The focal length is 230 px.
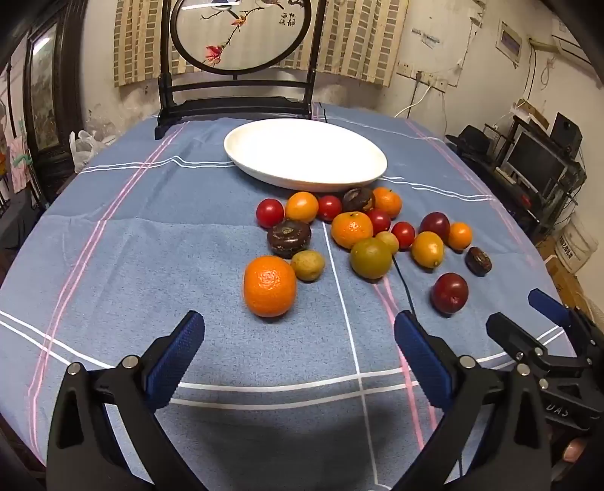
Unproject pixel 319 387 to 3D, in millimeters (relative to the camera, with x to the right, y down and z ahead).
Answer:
(15, 98, 142)

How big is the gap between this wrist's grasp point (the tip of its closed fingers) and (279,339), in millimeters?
51

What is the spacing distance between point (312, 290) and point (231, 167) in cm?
22.7

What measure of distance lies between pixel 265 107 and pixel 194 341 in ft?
1.724

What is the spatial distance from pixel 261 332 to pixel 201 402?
0.237 feet

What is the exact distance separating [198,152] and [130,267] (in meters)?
0.248

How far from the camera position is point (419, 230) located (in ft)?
0.868

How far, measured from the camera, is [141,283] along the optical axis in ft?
0.581

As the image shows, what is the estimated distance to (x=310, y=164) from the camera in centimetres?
34.8

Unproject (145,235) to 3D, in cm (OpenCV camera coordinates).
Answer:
(-16.7, -1.4, 21.4)

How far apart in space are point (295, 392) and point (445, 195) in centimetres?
40.0

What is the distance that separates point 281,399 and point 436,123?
1.532 meters

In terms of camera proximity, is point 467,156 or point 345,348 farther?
point 467,156

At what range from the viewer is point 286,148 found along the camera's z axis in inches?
14.87

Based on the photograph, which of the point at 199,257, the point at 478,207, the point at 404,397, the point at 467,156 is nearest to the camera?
the point at 404,397

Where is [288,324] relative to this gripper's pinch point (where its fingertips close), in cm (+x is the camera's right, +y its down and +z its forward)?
(-0.8, 2.4, 4.4)

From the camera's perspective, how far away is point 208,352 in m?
0.150

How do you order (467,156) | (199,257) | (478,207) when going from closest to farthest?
1. (199,257)
2. (478,207)
3. (467,156)

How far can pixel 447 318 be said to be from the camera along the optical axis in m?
0.190

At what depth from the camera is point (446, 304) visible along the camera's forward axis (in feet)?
0.587

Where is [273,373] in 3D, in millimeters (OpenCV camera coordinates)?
(-18, 88, 147)

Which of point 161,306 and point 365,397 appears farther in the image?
point 161,306

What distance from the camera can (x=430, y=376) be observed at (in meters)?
0.067

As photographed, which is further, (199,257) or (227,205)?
(227,205)

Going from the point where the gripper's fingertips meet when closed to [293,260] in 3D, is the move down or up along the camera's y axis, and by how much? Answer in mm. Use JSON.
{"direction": "up", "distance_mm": 25}

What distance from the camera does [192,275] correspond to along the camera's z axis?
0.193 meters

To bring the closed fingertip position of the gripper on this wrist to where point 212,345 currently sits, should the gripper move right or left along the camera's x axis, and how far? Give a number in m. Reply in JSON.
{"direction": "left", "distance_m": 0.064}
